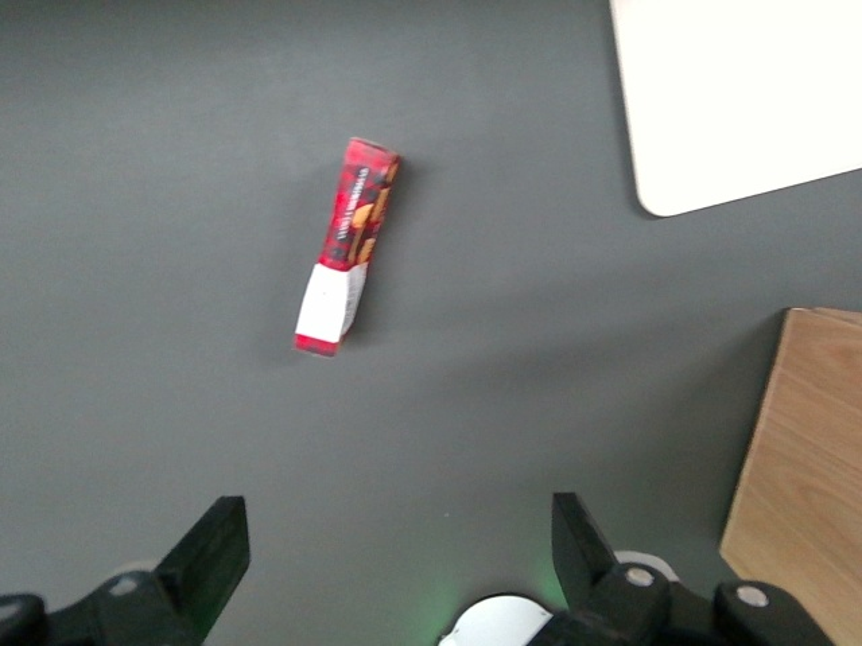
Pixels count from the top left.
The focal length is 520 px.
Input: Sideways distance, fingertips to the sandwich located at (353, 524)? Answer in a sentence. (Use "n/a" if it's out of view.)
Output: n/a
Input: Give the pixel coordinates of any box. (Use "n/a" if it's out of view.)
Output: (348, 245)
